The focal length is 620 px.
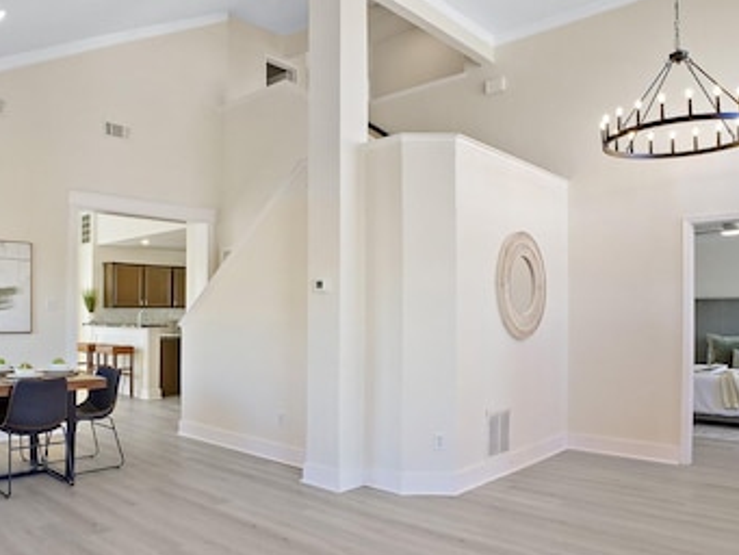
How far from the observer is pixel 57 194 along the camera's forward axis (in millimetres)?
6080

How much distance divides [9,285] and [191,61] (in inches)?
147

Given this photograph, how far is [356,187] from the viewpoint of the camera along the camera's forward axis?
469cm

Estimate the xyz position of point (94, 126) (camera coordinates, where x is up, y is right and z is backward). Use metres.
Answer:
(1.65, -3.02, -6.50)

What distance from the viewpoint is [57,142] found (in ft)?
20.1

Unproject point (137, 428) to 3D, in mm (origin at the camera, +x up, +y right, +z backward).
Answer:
(-1638, -2527, -6328)

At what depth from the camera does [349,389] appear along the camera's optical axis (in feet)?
14.8

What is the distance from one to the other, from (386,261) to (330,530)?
1958 millimetres

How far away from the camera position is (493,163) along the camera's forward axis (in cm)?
518

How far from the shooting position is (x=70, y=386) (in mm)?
4285

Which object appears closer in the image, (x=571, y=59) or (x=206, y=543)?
(x=206, y=543)

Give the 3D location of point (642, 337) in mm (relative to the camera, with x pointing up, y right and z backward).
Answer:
(-557, 2355, -6052)

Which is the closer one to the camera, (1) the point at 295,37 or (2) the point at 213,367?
(2) the point at 213,367

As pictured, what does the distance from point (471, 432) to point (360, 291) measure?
51.9 inches

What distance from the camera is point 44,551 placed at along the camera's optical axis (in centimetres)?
291

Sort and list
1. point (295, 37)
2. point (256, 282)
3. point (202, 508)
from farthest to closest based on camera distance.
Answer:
point (295, 37) → point (256, 282) → point (202, 508)

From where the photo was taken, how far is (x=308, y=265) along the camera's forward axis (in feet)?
15.7

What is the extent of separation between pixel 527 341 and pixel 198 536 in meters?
3.37

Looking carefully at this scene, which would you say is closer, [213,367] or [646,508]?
[646,508]

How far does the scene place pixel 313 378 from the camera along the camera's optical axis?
4599 mm

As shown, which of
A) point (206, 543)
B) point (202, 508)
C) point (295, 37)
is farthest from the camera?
point (295, 37)

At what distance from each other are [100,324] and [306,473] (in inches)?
289

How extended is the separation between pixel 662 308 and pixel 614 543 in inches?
113
